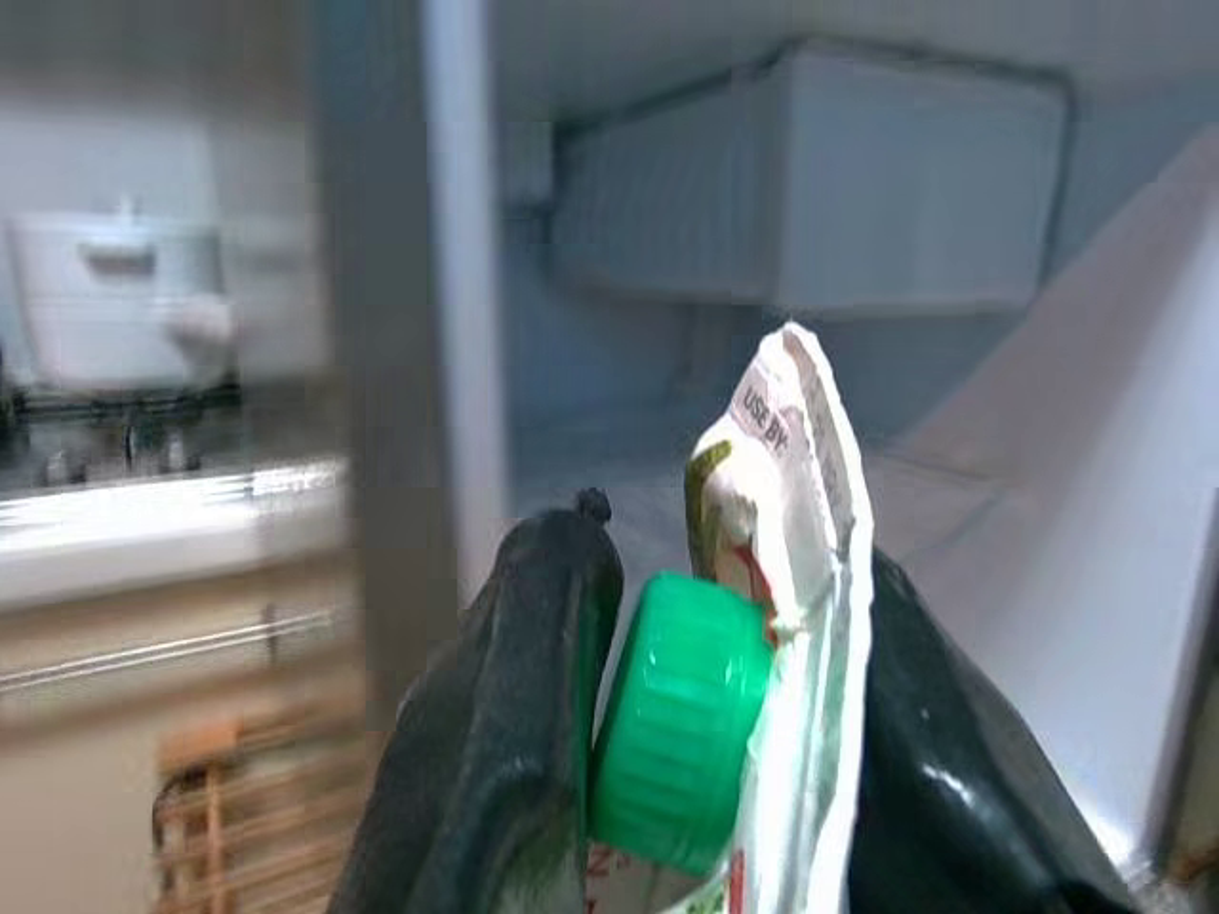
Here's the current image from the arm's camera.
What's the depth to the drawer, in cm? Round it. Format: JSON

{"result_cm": 32}

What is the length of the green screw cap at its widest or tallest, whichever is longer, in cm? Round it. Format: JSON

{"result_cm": 3}

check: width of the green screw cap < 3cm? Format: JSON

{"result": true}

